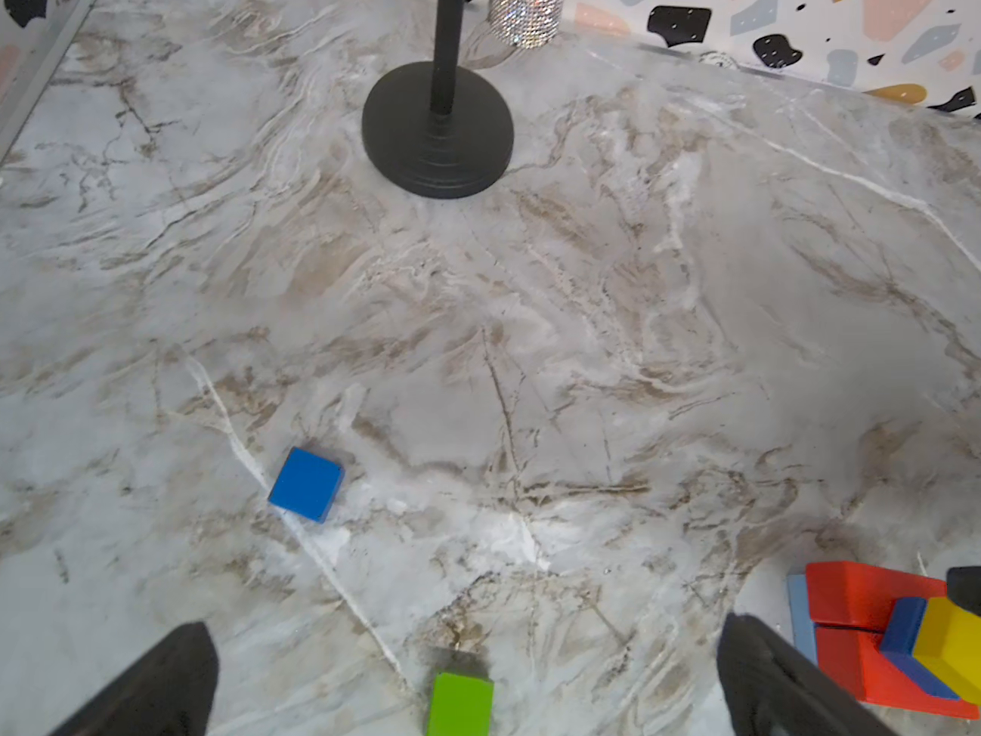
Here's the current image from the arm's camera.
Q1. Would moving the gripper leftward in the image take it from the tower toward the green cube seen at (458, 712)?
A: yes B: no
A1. A: yes

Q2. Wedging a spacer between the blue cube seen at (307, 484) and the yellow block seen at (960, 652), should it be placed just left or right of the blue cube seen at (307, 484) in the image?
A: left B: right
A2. B: right

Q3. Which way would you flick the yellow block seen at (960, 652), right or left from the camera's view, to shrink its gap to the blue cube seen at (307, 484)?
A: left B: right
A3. A: left

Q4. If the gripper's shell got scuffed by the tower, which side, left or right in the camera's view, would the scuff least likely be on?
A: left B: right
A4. A: left

